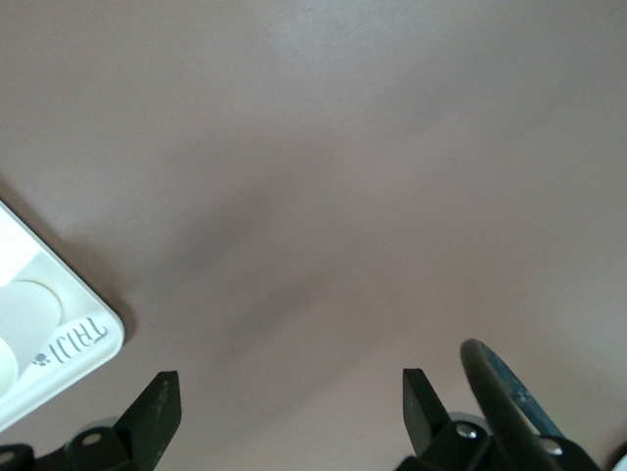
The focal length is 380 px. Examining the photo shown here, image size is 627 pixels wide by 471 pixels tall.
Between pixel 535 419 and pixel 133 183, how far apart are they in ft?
1.265

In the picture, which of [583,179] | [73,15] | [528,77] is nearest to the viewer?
[73,15]

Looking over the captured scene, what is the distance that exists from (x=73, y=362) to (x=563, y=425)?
0.566 m

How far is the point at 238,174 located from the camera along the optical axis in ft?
1.078

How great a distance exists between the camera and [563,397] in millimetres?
451

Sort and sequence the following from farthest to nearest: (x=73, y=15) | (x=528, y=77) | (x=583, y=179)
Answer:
(x=583, y=179)
(x=528, y=77)
(x=73, y=15)

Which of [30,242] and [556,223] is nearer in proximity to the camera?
[30,242]

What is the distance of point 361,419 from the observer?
17.01 inches

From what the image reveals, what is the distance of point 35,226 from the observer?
1.073 ft

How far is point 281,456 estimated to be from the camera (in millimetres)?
440

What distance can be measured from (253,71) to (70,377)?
34.1cm

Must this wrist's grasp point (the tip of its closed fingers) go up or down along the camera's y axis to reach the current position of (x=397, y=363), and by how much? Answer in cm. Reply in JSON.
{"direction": "down", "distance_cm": 7.7}

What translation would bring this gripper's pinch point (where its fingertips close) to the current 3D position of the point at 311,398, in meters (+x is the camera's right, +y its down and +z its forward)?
(0.006, 0.118, 0.252)

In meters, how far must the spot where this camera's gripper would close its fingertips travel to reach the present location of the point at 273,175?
0.205

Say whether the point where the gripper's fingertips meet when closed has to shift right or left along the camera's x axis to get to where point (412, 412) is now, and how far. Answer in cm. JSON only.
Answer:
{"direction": "right", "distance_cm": 4.5}

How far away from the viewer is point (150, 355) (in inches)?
14.94

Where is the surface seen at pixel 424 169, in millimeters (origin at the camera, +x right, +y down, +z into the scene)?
(99, -61, 342)

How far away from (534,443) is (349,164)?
0.881 ft

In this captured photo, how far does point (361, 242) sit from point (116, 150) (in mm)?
229

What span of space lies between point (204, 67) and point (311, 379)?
12.53 inches

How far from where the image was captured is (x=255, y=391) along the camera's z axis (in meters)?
0.406

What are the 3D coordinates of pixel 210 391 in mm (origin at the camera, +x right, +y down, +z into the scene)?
(-112, 163, 400)

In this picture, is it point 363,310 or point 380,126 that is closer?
point 380,126

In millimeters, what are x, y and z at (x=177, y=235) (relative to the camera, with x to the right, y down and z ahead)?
(-124, -2, 342)

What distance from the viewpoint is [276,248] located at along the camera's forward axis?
355 mm

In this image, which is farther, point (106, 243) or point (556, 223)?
point (556, 223)

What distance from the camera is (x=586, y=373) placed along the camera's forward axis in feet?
1.447
